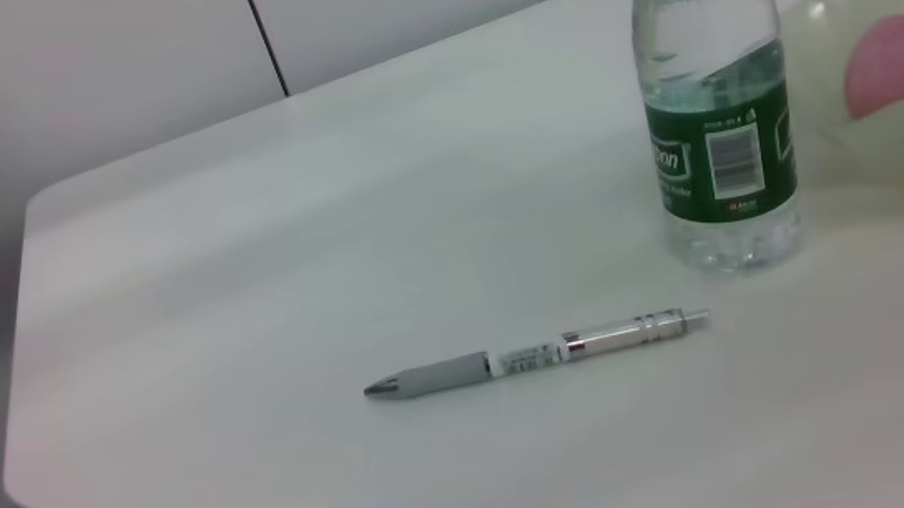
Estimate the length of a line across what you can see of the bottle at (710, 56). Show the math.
Actual span ~ 5.7 cm
Edges: (638, 66), (781, 47)
Span in the image = sqrt((781 - 638)**2 + (66 - 47)**2) = 144 px
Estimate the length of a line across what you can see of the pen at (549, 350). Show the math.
Actual span ~ 15.0 cm
Edges: (364, 392), (708, 316)
Span in the image = sqrt((708 - 364)**2 + (392 - 316)**2) = 352 px
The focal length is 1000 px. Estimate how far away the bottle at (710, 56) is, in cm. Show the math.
Distance from the camera = focal length * actual span / span in the image = 1000 * 5.7 / 144 = 39.6 cm
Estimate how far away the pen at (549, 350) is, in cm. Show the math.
Distance from the camera = focal length * actual span / span in the image = 1000 * 15.0 / 352 = 42.6 cm
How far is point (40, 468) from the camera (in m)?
0.453
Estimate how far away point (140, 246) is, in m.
0.642
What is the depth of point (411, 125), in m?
0.707
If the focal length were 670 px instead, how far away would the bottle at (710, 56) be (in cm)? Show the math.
Distance from the camera = focal length * actual span / span in the image = 670 * 5.7 / 144 = 26.5 cm
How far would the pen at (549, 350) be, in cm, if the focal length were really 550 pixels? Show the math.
Distance from the camera = focal length * actual span / span in the image = 550 * 15.0 / 352 = 23.4 cm
